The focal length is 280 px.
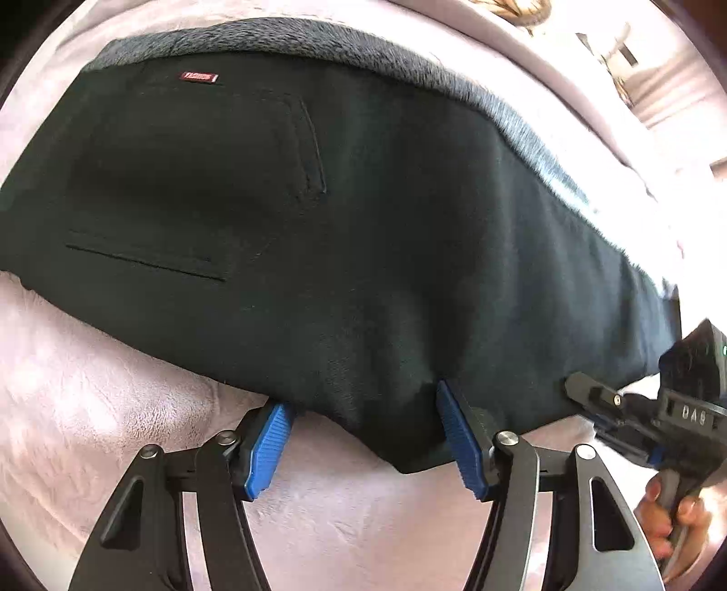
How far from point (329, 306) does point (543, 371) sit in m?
0.122

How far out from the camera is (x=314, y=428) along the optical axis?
10.8 centimetres

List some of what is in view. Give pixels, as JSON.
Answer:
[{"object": "small red label", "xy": [199, 77]}, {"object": "pale pink fleecy blanket", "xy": [91, 409]}]

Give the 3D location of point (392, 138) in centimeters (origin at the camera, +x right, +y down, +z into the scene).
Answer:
(1.3, -7.9, 11.0)

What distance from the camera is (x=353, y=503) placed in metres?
0.106

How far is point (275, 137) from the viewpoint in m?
0.100

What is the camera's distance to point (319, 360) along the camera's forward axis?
3.88 inches

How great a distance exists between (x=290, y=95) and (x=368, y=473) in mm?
179

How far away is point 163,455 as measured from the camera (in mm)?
61

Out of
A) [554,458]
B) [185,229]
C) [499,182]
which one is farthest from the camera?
[499,182]

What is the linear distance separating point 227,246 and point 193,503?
0.365 feet

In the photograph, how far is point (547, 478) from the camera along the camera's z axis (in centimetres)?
5.9

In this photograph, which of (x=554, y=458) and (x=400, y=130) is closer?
(x=554, y=458)

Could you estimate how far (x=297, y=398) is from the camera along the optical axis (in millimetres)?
95

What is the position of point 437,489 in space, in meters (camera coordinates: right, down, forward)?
(0.038, 0.091, 0.119)

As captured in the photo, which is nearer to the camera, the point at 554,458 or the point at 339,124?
the point at 554,458

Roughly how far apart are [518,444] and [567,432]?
0.138 meters

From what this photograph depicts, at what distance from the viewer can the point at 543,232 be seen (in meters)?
0.134
